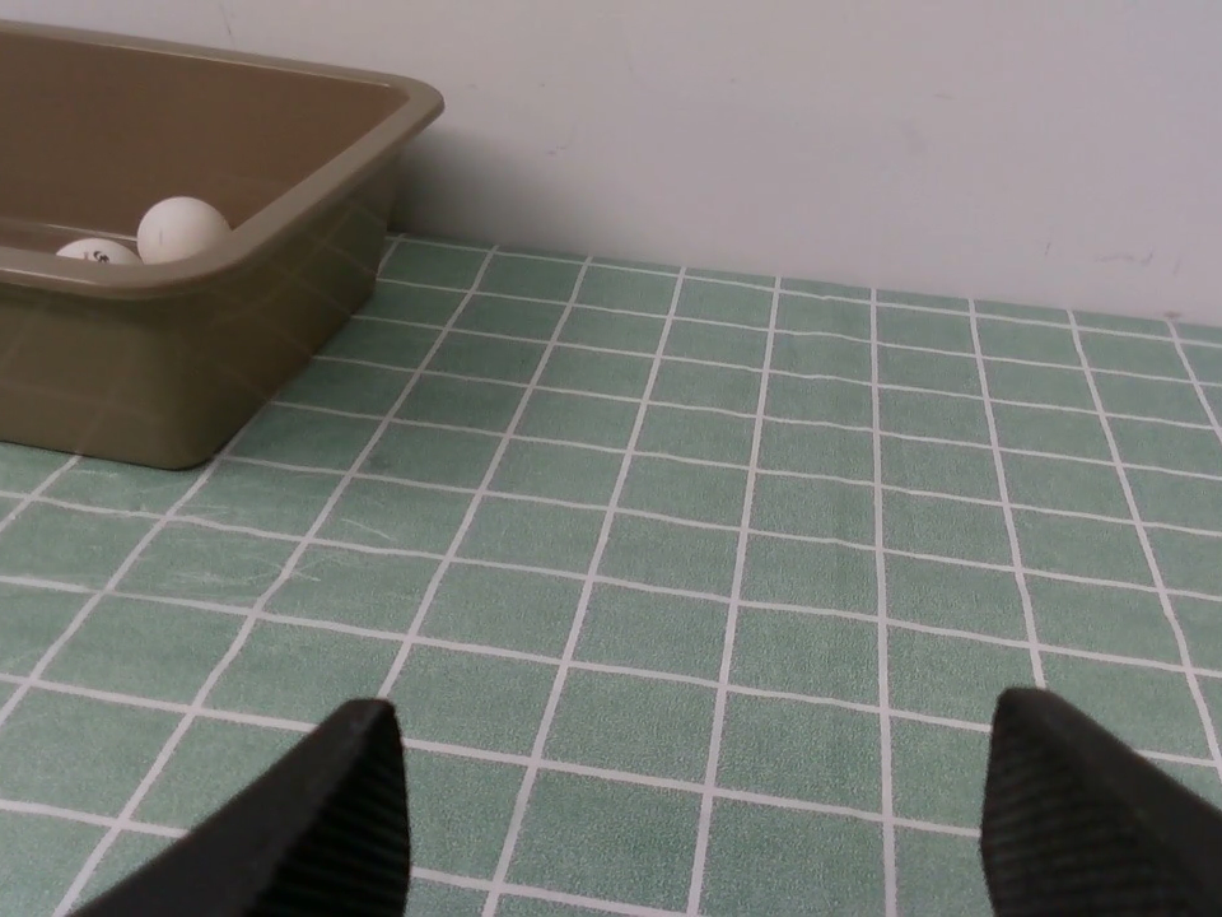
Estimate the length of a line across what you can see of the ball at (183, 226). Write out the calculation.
Real span ≈ 3.7 cm
Opposite edges: (138, 241), (221, 214)
Span in pixels = √((221 − 138)² + (241 − 214)²) = 87 px
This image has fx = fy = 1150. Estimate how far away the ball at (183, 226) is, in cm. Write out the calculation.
Depth = focal length × real span ÷ span in pixels = 1150 × 3.7 ÷ 87 = 48.9 cm
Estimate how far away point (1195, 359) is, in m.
0.551
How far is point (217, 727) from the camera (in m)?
0.318
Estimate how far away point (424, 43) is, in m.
0.548
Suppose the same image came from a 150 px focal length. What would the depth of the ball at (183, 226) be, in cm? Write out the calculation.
Depth = focal length × real span ÷ span in pixels = 150 × 3.7 ÷ 87 = 6.4 cm
